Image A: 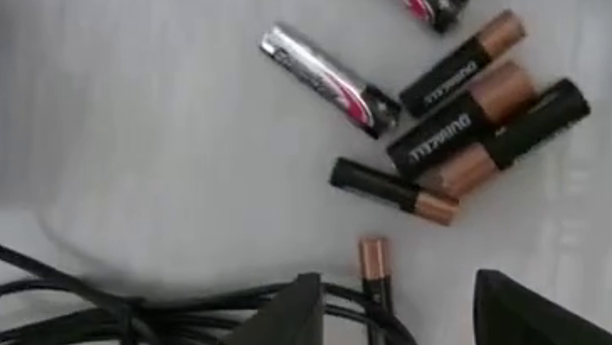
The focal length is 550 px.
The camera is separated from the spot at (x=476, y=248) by 18.1 cm.
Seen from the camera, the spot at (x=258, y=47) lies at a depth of 19.6 cm.
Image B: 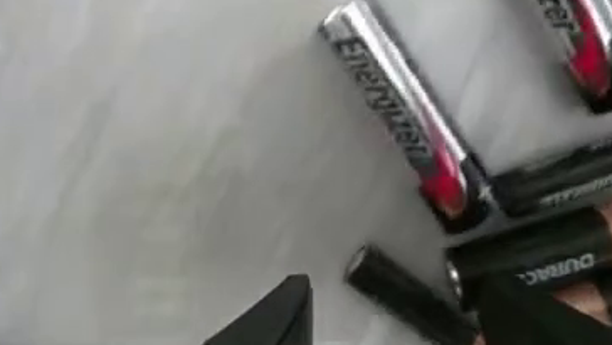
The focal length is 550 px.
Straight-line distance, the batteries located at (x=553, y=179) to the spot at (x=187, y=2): 8.3 cm.
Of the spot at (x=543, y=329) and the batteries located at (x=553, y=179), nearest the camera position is the spot at (x=543, y=329).
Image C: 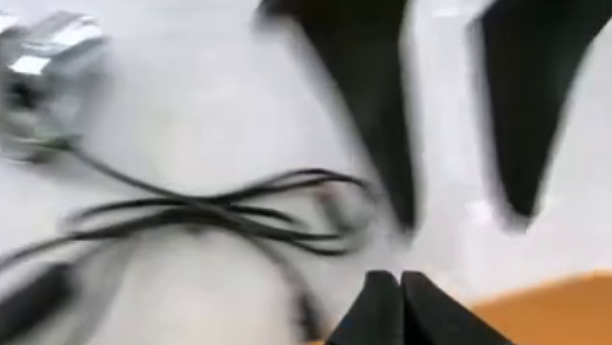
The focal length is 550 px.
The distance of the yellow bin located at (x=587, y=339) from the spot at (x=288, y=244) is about 18.1 cm.
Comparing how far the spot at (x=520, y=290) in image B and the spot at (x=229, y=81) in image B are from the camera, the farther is the spot at (x=229, y=81) in image B.
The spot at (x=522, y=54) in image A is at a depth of 17.3 cm.
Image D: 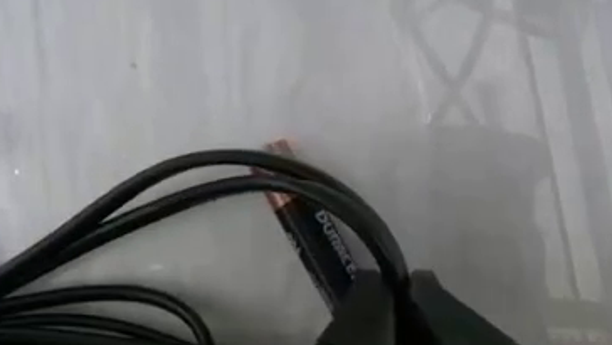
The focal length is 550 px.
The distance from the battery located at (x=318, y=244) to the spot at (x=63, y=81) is 7.6 cm.
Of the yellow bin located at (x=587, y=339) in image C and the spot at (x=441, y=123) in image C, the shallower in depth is the yellow bin located at (x=587, y=339) in image C.
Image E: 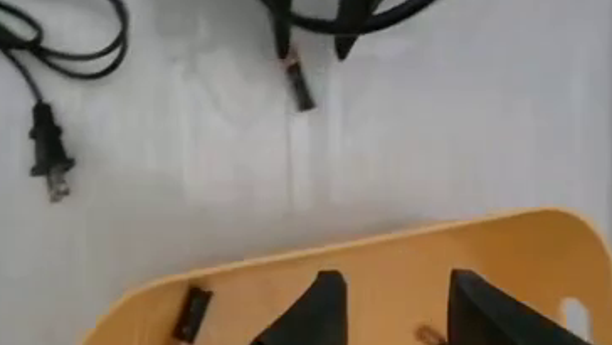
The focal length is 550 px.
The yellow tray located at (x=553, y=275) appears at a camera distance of 32.1 cm.
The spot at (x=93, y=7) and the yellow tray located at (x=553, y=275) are 31.7 cm apart.
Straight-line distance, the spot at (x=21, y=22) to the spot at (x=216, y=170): 13.3 cm.
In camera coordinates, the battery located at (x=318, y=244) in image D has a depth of 12.0 cm.
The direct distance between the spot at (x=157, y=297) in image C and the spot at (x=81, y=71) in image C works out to 15.7 cm.
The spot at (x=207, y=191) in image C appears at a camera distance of 36.7 cm.
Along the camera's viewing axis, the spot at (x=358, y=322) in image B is 12.0 cm out.
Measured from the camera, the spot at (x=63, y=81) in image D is 14.2 cm away.
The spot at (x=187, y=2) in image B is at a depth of 11.5 cm.
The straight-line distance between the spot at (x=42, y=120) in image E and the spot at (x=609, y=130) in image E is 41.1 cm.
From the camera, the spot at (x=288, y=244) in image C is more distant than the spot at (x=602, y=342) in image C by 9.2 cm.
